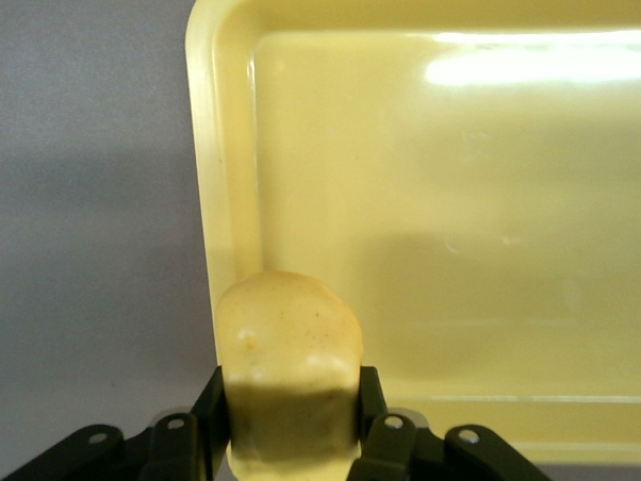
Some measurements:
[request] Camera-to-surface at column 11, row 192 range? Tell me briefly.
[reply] 24.5cm from the camera.
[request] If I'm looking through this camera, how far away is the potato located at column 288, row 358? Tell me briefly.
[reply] Estimated at 12.7cm.
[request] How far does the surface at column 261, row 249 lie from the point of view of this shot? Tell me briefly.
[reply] The camera is 24.4cm from the surface at column 261, row 249.
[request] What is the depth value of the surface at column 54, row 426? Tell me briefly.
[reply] It's 29.2cm away.
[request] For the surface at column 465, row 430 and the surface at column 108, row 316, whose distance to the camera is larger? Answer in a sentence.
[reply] The surface at column 108, row 316 is the more distant one.
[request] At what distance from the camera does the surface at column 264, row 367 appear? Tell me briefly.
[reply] That's 12.7cm.
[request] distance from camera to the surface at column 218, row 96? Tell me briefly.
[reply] Close to 20.7cm.
